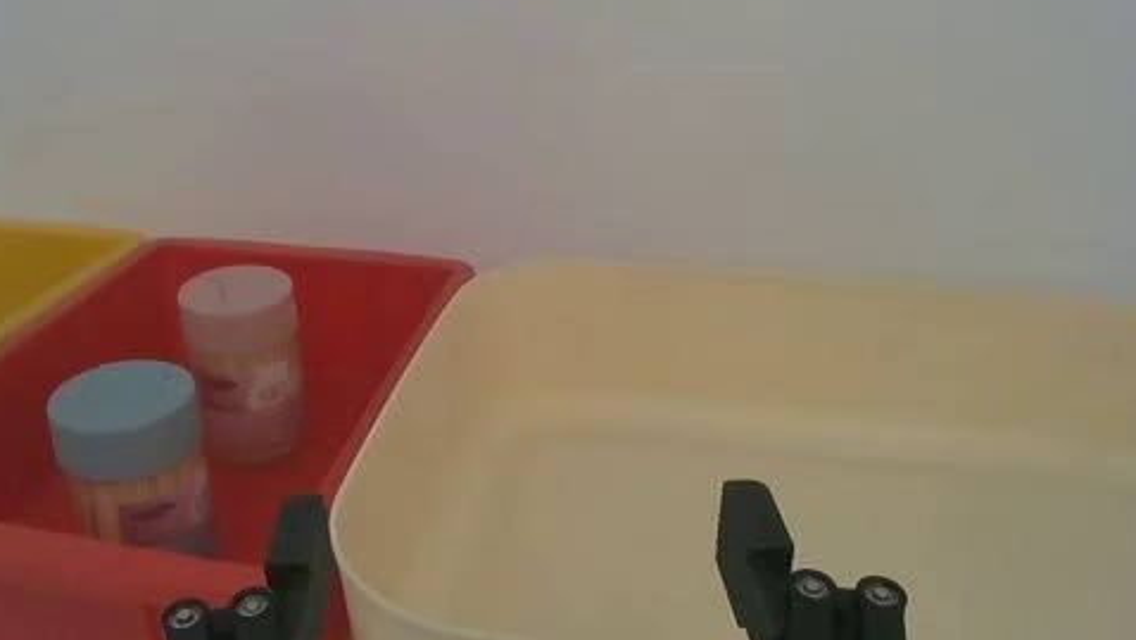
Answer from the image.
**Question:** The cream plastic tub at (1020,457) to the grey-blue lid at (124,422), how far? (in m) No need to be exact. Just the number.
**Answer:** 0.38

